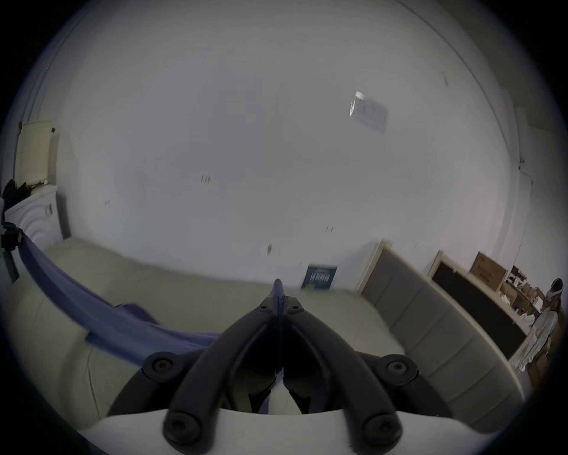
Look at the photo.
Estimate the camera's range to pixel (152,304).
478 millimetres.
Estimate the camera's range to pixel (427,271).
1127 millimetres.
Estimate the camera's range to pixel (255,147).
647 millimetres.
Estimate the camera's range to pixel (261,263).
830 millimetres.
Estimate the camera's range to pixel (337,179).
739 millimetres.
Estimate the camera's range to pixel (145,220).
663 millimetres.
